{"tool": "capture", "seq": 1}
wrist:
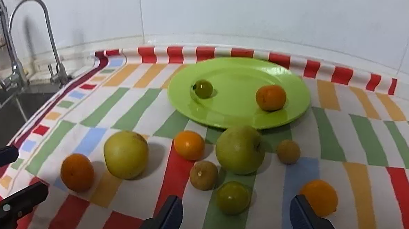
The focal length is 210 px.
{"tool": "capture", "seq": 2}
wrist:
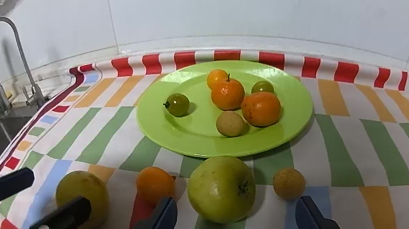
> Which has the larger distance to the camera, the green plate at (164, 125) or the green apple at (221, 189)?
the green plate
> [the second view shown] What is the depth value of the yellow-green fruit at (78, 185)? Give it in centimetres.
12.6 cm
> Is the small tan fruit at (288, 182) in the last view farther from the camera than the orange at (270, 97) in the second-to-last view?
no
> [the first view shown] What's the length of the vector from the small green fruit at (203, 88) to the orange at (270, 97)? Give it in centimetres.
9.9 cm
